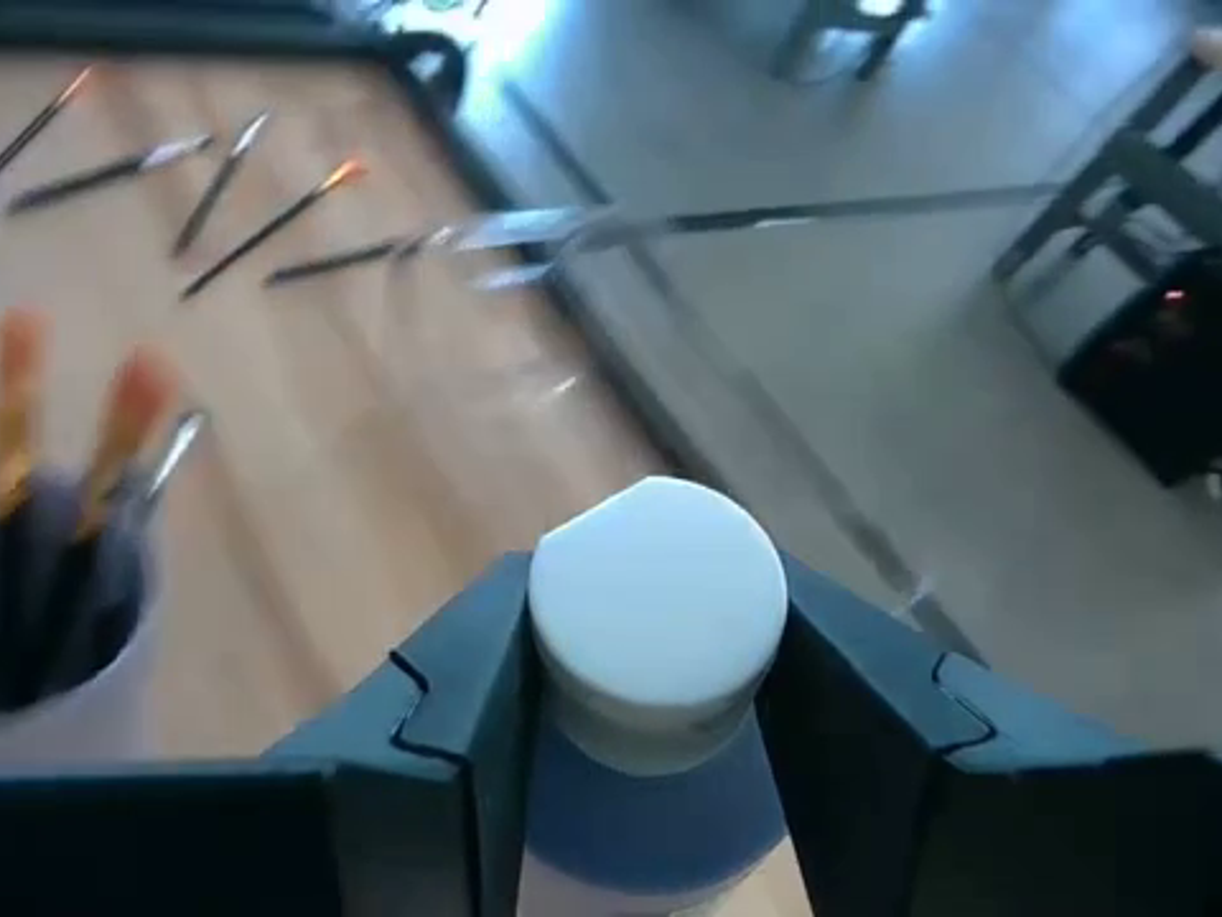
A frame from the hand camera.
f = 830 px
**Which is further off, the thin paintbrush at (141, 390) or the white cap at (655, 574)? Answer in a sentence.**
Of the thin paintbrush at (141, 390) and the white cap at (655, 574), the camera is farther from the thin paintbrush.

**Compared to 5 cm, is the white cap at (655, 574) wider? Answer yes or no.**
No.

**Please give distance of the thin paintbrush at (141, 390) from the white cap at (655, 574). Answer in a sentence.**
The straight-line distance between the thin paintbrush at (141, 390) and the white cap at (655, 574) is 16.5 cm.

